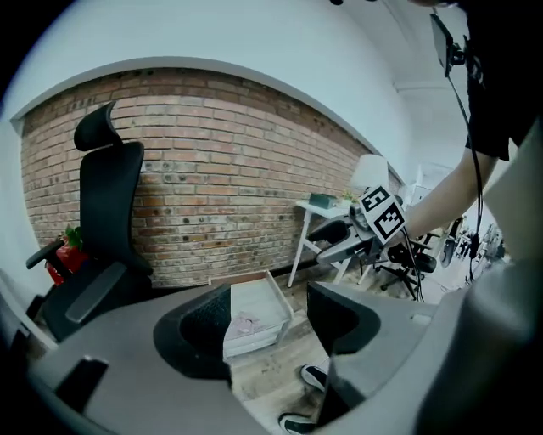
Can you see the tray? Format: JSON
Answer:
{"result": true}
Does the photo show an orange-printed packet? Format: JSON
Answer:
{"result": false}
